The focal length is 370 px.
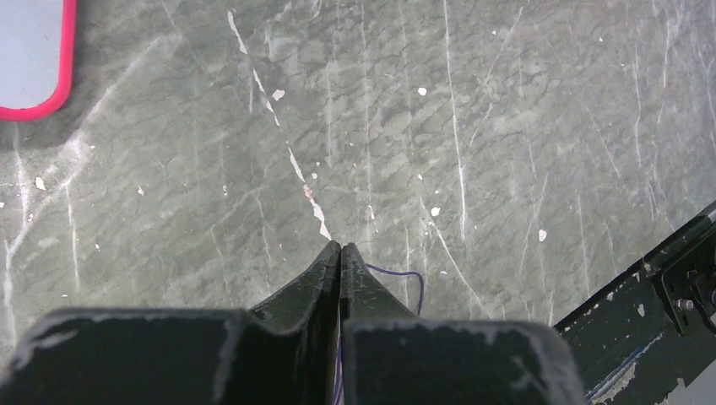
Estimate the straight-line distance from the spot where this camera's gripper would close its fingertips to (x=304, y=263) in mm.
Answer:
99

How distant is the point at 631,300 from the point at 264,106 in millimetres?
369

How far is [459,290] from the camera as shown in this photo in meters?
0.279

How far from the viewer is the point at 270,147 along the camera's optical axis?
24.2 centimetres

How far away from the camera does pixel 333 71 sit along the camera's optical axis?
0.263 metres

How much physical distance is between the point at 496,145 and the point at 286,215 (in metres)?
0.185

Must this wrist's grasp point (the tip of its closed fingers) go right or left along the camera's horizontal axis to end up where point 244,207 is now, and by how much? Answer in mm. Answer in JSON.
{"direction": "left", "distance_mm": 66}

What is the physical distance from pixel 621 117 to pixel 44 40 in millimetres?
461

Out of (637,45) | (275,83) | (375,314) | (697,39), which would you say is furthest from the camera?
(697,39)

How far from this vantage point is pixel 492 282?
11.41 inches

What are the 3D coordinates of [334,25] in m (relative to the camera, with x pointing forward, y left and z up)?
(0.267, 0.016, 0.132)

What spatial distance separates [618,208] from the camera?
1.135ft

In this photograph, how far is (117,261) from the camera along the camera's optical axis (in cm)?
20.6

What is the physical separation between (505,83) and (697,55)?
29.0 centimetres

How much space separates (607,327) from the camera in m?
0.326

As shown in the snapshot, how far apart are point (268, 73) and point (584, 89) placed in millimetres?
298

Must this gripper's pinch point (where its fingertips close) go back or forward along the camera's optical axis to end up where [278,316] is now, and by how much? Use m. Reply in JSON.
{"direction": "back", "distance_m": 0.075}

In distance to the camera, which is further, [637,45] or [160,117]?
[637,45]

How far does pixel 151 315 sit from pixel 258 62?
0.240 metres

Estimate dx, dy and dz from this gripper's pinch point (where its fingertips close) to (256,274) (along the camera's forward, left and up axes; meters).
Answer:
(0.081, 0.058, -0.027)

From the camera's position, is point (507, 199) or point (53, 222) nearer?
point (53, 222)

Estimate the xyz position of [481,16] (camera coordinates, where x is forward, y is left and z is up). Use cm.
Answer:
(31.4, -10.8, 16.4)

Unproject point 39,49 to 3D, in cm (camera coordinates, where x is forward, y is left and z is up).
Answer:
(18.4, 16.2, 7.9)

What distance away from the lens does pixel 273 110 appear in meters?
0.245

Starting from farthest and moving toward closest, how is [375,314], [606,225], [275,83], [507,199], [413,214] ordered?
[606,225] → [507,199] → [413,214] → [275,83] → [375,314]

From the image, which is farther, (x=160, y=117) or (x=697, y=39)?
(x=697, y=39)

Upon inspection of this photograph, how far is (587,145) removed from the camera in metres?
0.341
